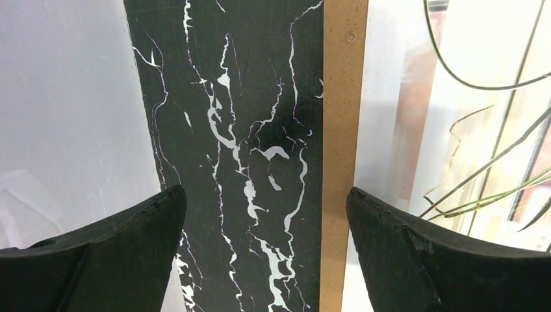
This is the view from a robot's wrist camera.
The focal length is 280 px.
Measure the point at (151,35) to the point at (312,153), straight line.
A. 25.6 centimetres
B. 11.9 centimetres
B
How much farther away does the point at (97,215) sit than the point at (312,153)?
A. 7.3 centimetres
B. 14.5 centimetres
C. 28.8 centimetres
A
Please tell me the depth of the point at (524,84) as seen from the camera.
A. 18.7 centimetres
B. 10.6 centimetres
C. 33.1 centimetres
B
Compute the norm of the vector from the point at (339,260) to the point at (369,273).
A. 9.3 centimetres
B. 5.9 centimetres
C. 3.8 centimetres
B
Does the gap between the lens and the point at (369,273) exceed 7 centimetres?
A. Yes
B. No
A
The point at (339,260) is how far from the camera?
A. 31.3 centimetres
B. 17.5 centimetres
B
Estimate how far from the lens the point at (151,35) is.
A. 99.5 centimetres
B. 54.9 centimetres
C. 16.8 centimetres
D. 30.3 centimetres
C
